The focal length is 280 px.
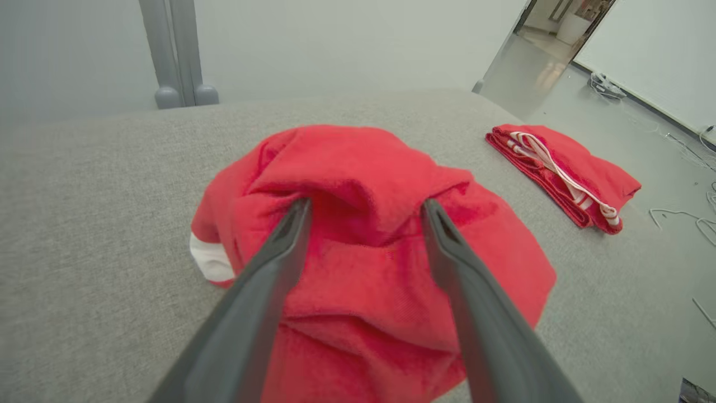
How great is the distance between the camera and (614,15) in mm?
2777

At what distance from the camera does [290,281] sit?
0.080 meters

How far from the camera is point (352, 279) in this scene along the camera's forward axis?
0.091 m

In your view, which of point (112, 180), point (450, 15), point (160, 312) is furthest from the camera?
point (450, 15)

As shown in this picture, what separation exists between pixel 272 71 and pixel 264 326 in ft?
2.047

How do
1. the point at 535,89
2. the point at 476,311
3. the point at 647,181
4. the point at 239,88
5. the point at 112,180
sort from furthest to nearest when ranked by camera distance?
the point at 535,89
the point at 647,181
the point at 239,88
the point at 112,180
the point at 476,311

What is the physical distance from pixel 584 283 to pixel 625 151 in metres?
2.310

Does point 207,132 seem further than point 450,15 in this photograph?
No

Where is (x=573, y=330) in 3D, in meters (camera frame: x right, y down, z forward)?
(0.170, 0.110, 0.209)

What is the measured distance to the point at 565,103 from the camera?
2.221m

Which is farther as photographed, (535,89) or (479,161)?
(535,89)

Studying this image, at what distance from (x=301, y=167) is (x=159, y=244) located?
0.131m

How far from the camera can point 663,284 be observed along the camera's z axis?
0.291m

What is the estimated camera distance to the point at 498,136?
37.1 cm

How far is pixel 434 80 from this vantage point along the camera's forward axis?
2.969ft

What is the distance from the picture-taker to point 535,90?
2.246m

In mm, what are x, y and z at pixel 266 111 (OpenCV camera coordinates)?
(-104, -91, 307)

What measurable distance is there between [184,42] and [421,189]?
0.558 metres

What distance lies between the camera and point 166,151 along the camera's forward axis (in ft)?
0.730

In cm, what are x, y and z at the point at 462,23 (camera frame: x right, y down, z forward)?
(30.3, -49.3, 78.5)

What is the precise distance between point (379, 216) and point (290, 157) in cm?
3.9

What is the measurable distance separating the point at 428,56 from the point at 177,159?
0.788 m

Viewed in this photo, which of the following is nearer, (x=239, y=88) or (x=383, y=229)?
(x=383, y=229)
